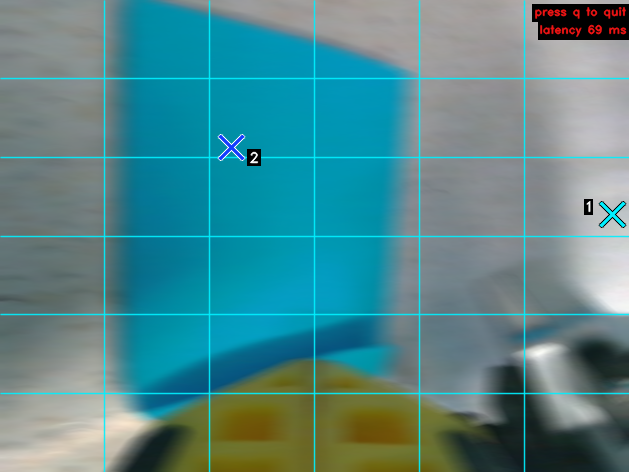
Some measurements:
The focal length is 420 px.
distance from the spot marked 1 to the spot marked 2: 12 in.
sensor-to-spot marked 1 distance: 12 in.
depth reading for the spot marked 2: 5 in.
